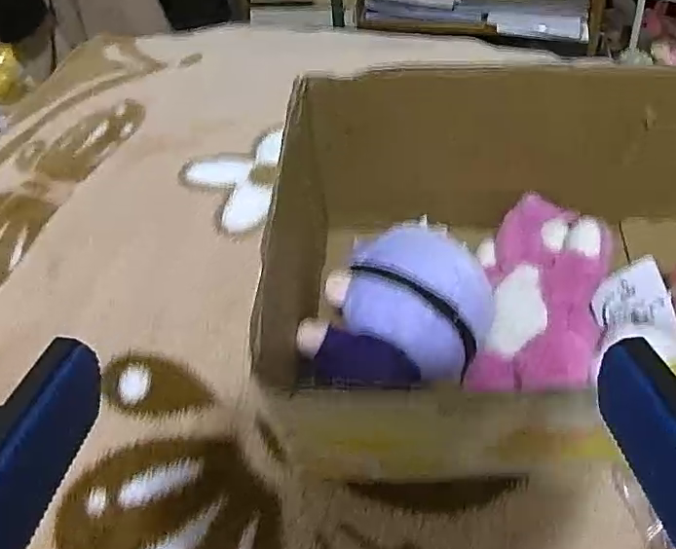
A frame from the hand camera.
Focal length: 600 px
range to the open cardboard box at pixel column 515, row 140 (mm): 270
the lavender-haired plush doll at pixel column 418, row 301 to pixel column 229, row 308 dist (mm): 115
range to pixel column 384, row 402 (mm): 172
the lavender-haired plush doll at pixel column 418, row 301 distance from viewpoint (mm): 239
the pink plush at pixel column 540, row 291 camera distance (mm): 251
distance the open cardboard box at pixel column 515, row 140 to the pink plush at pixel column 540, row 291 (mm): 73
Distance (pixel column 134, row 209, pixel column 494, row 89) (mm): 234
pixel column 494, row 89 compared to pixel column 134, row 209, nearer: pixel column 494, row 89
